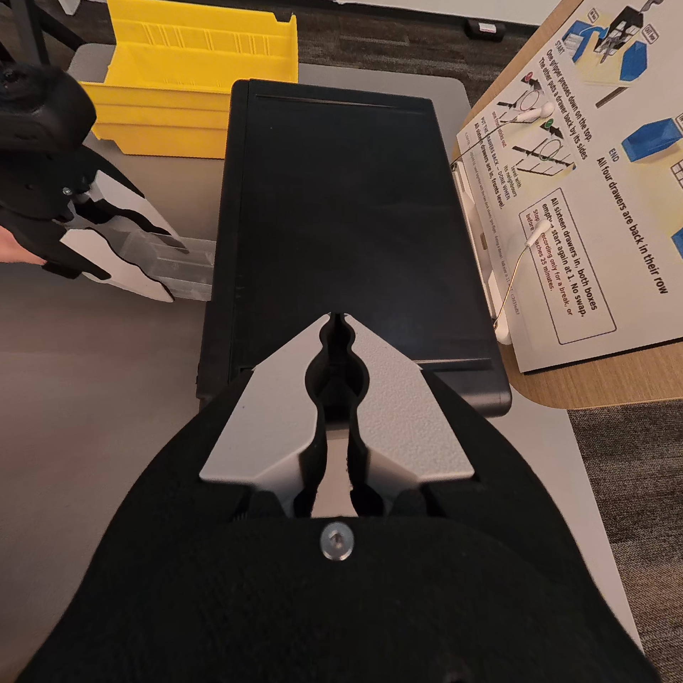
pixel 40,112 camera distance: 148 millimeters
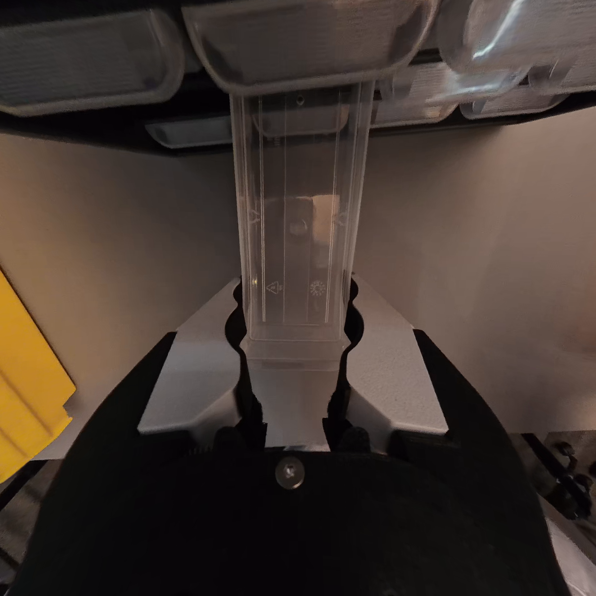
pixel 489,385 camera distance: 304 millimeters
